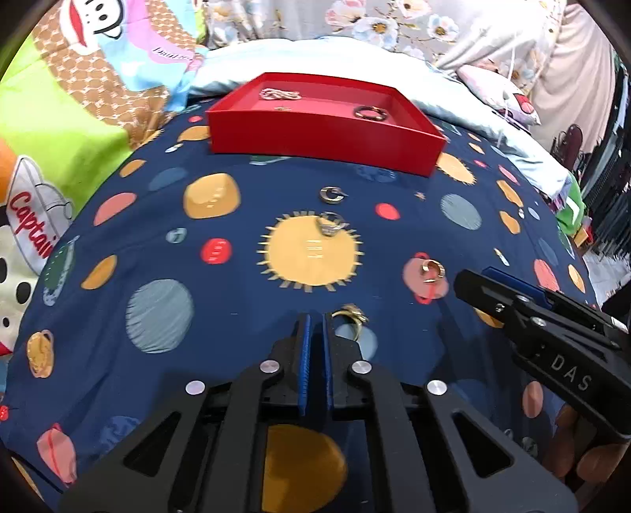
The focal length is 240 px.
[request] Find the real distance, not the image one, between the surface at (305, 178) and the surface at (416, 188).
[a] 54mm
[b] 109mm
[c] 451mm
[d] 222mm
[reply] [b] 109mm
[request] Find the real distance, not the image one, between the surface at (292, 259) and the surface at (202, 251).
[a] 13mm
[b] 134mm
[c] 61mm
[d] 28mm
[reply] [c] 61mm
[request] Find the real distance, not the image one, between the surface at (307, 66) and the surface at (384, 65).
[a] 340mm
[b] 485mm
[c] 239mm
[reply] [b] 485mm
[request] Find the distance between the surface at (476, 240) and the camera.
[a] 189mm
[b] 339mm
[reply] [a] 189mm
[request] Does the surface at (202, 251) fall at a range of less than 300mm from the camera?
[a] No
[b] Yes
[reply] [b] Yes
